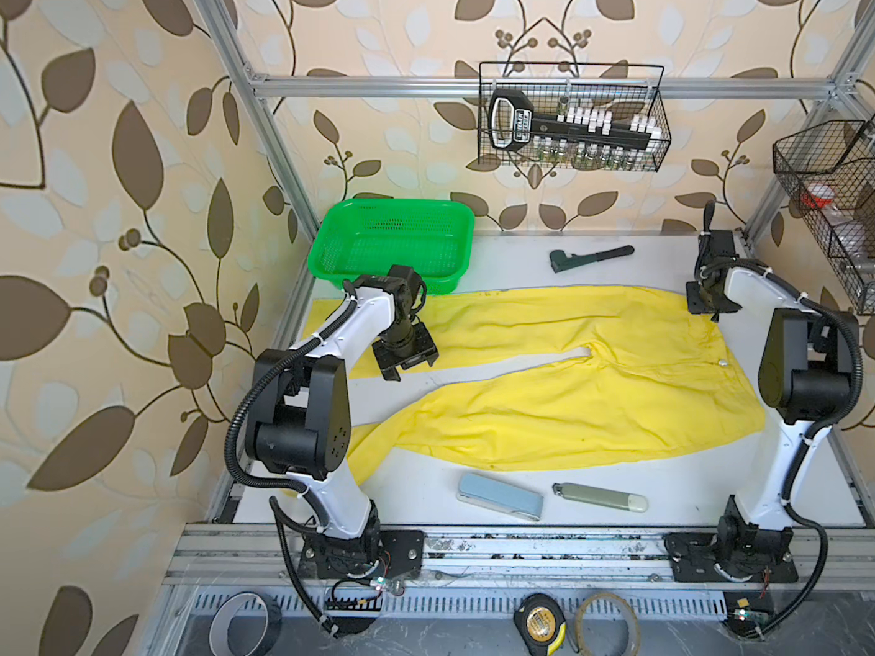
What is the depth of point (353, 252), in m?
1.190
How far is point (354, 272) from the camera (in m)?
1.151
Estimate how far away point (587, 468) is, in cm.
85.5
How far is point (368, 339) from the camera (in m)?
0.610
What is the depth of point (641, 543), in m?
0.772
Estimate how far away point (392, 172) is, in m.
1.114
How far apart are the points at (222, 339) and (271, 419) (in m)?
0.511
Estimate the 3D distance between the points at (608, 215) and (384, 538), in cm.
89.6
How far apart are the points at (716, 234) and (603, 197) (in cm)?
38.5
